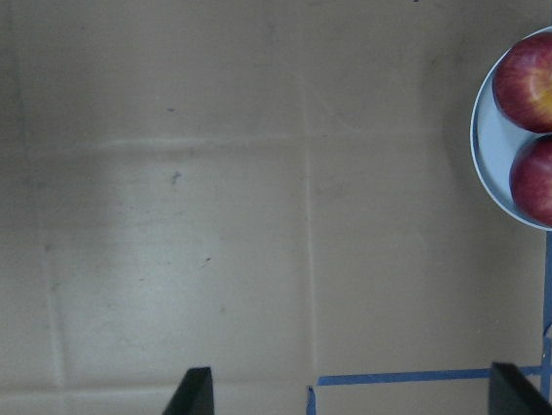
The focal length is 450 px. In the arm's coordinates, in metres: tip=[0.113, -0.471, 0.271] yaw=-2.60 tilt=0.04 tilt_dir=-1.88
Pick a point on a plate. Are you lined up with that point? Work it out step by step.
Plate: at (498, 139)
Going straight down, the gripper lands at: (322, 252)
Error right in the image ≈ 0.162 m
Error up in the image ≈ 0.101 m
Image right, in the arm's axes = (cos(yaw), sin(yaw)) = (cos(-2.60), sin(-2.60)) = (-0.857, -0.516)
Image up, in the arm's axes = (-sin(yaw), cos(yaw)) = (0.516, -0.857)
Move = error right × image right + error up × image up = 0.162 × (-0.857, -0.516) + 0.101 × (0.516, -0.857) = (-0.087, -0.170) m
New position = tip + move = (0.113, -0.471) + (-0.087, -0.170) = (0.026, -0.641) m
Length of the move = √((-0.087)² + (-0.170)²) = 0.191 m
Lined up (within 0.02 m)? 0.191 ≥ 0.02, so no
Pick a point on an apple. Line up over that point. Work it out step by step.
Apple: at (545, 79)
Going straight down, the gripper lands at: (322, 252)
Error right in the image ≈ 0.171 m
Error up in the image ≈ 0.140 m
Image right, in the arm's axes = (cos(yaw), sin(yaw)) = (cos(-2.60), sin(-2.60)) = (-0.857, -0.516)
Image up, in the arm's axes = (-sin(yaw), cos(yaw)) = (0.516, -0.857)
Move = error right × image right + error up × image up = 0.171 × (-0.857, -0.516) + 0.140 × (0.516, -0.857) = (-0.074, -0.208) m
New position = tip + move = (0.113, -0.471) + (-0.074, -0.208) = (0.039, -0.679) m
Length of the move = √((-0.074)² + (-0.208)²) = 0.221 m
Already lined up (within 0.02 m)? 0.221 ≥ 0.02, so no
